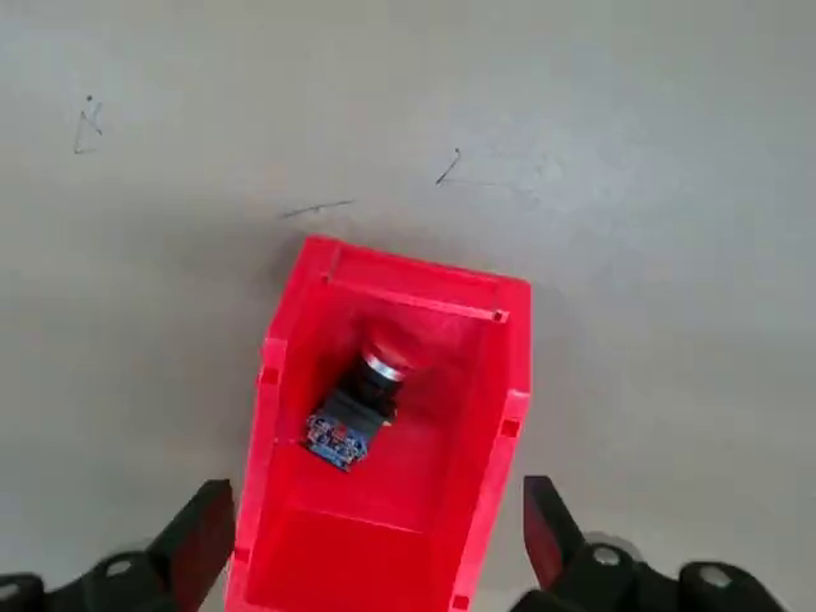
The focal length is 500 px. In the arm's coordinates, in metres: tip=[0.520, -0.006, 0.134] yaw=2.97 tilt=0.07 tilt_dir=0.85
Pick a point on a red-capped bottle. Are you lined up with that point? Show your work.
Red-capped bottle: at (355, 399)
Spot straight below the gripper: (401, 375)
Offset right in the image ≈ -0.023 m
Offset up in the image ≈ -0.012 m
Image right, in the arm's axes = (cos(yaw), sin(yaw)) = (cos(2.97), sin(2.97)) = (-0.985, 0.171)
Image up, in the arm's axes = (-sin(yaw), cos(yaw)) = (-0.171, -0.985)
Move = offset right × image right + offset up × image up = -0.023 × (-0.985, 0.171) + (-0.012) × (-0.171, -0.985) = (0.025, 0.008) m
New position = tip + move = (0.520, -0.006) + (0.025, 0.008) = (0.545, 0.002) m
Length of the move = √(0.025² + 0.008²) = 0.026 m
Lined up (within 0.02 m)? 0.026 ≥ 0.02, so no
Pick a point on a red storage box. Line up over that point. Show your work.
Red storage box: at (384, 435)
Spot straight below the gripper: (401, 375)
Offset right in the image ≈ -0.011 m
Offset up in the image ≈ -0.042 m
Image right, in the arm's axes = (cos(yaw), sin(yaw)) = (cos(2.97), sin(2.97)) = (-0.985, 0.171)
Image up, in the arm's axes = (-sin(yaw), cos(yaw)) = (-0.171, -0.985)
Move = offset right × image right + offset up × image up = -0.011 × (-0.985, 0.171) + (-0.042) × (-0.171, -0.985) = (0.018, 0.039) m
New position = tip + move = (0.520, -0.006) + (0.018, 0.039) = (0.538, 0.033) m
Length of the move = √(0.018² + 0.039²) = 0.043 m
Lined up already (within 0.02 m)? 0.043 ≥ 0.02, so no
